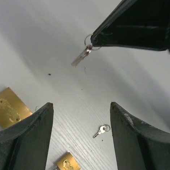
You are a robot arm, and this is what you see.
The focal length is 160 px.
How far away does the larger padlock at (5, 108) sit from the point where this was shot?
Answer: It's 25.4 cm away.
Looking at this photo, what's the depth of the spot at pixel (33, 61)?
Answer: Roughly 31.3 cm from the viewpoint.
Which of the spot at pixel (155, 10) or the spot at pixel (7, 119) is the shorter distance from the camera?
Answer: The spot at pixel (155, 10), by the look of it.
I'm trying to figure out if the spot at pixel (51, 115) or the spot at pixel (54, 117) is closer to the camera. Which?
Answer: The spot at pixel (51, 115), it seems.
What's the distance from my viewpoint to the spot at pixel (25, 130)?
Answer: 8.2 cm.
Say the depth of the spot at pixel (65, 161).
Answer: 27.6 cm or so.
